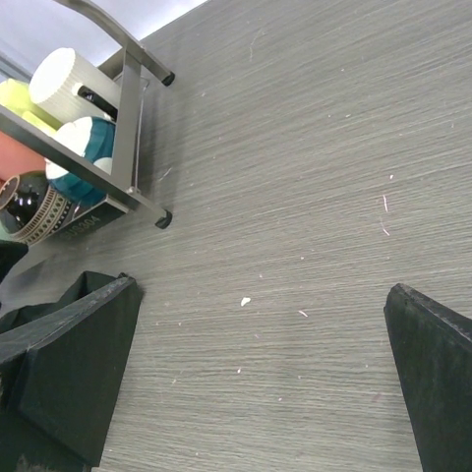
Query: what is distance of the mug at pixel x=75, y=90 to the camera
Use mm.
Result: 523 millimeters.
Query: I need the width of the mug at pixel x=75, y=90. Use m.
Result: 0.110 meters.
